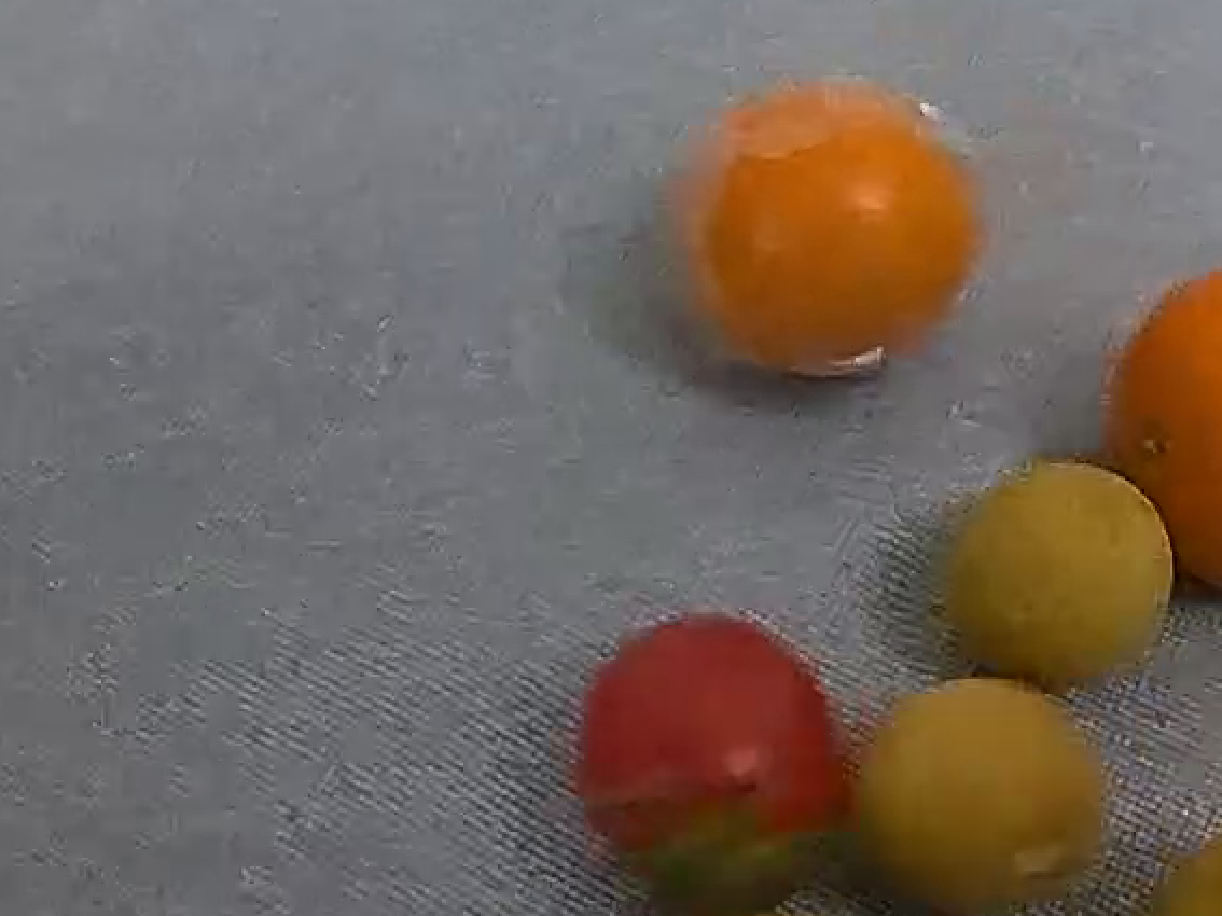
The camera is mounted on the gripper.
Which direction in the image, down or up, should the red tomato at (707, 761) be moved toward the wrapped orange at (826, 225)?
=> Up
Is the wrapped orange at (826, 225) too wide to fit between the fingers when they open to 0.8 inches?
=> Yes
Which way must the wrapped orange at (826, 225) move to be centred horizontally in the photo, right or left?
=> Left
